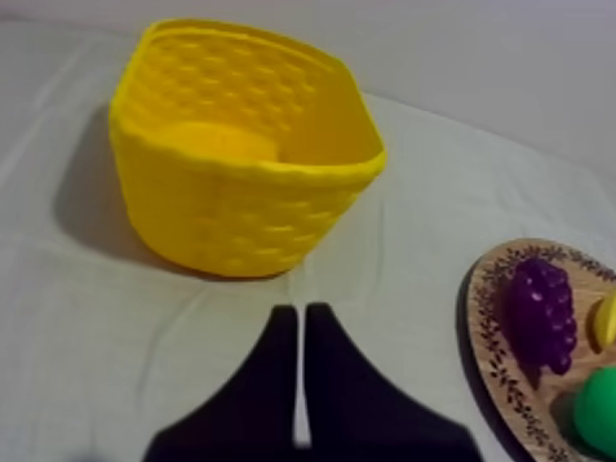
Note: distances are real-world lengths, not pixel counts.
> distance point (412,53) and point (111,256)
52.3 centimeters
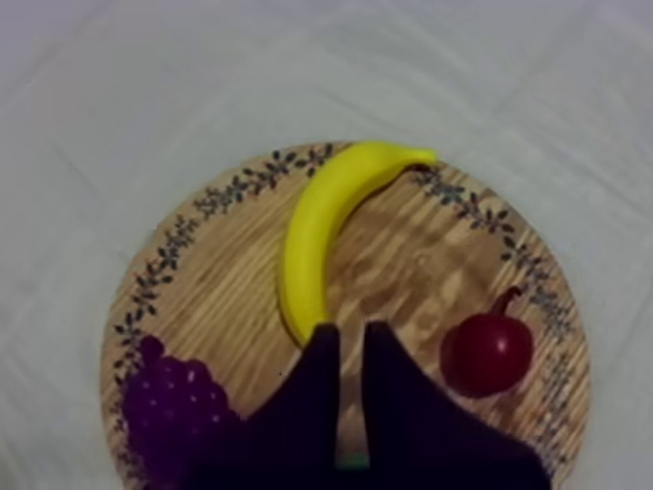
> distance point (647,97) and point (190,130)
40.3 centimeters
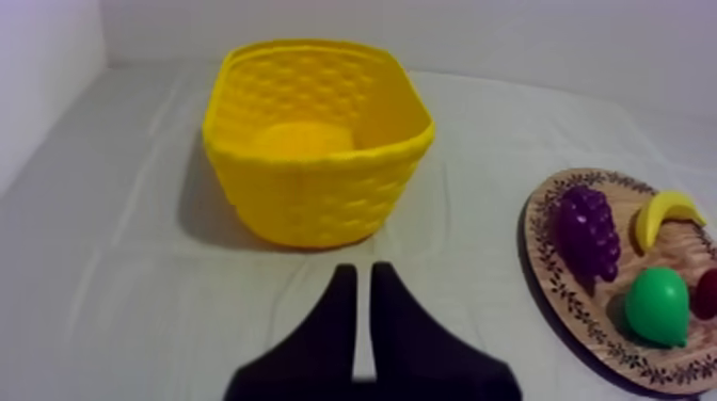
> distance point (156,30) and point (159,154)
30.5 centimeters
